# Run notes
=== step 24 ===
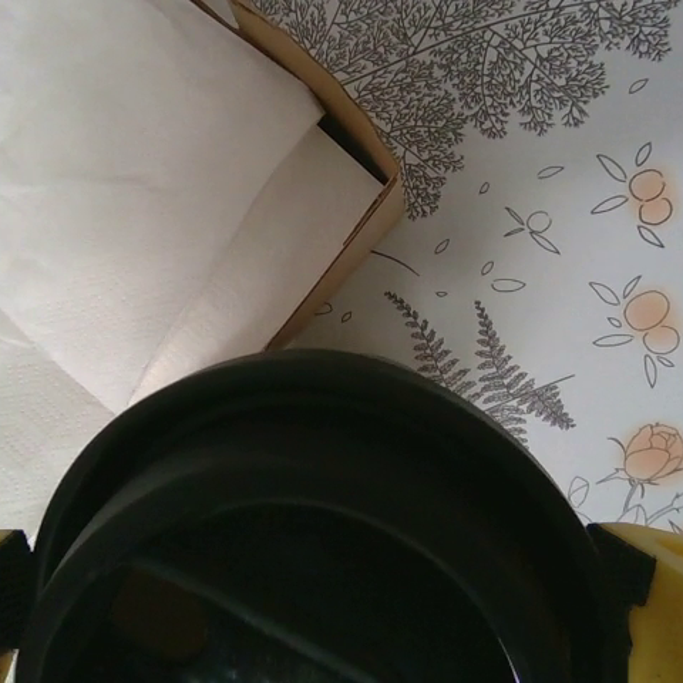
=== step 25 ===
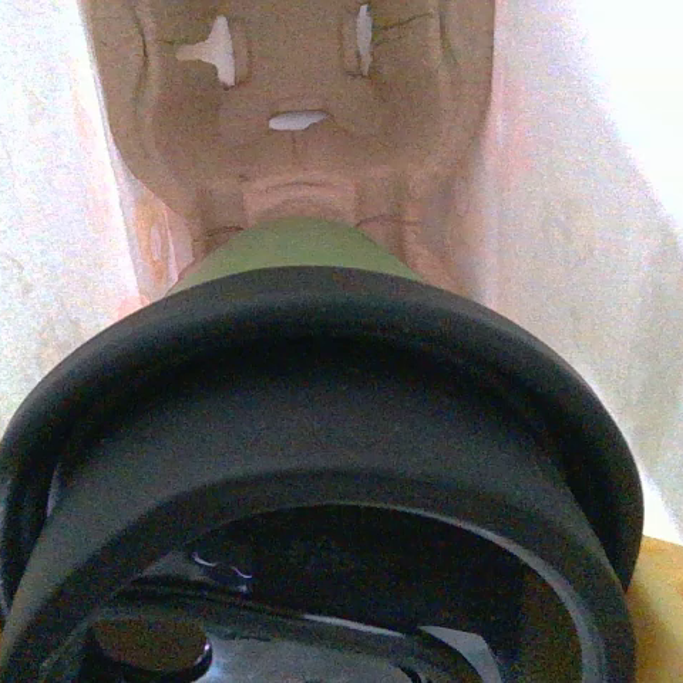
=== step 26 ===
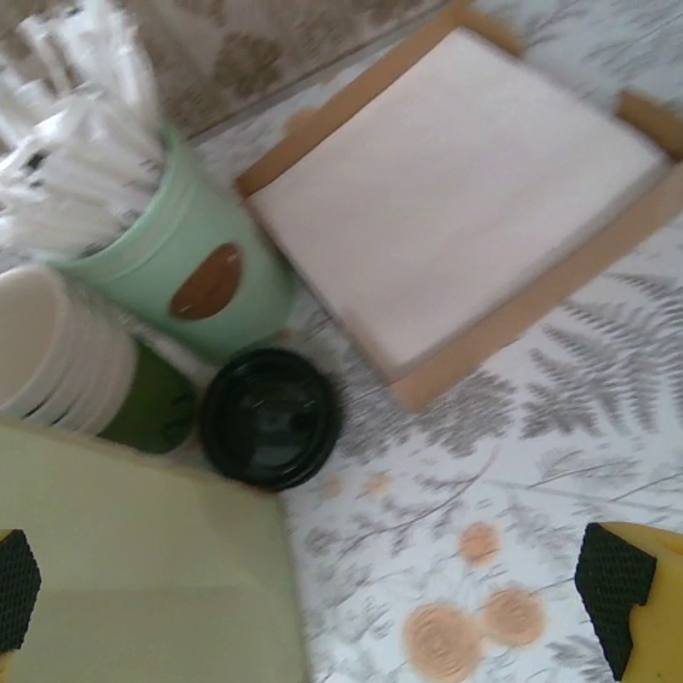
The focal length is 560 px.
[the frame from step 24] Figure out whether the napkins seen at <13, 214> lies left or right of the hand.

Left

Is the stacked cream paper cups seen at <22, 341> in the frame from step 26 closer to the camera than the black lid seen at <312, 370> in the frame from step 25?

No

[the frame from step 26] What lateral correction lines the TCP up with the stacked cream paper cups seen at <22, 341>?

0.146 m to the left

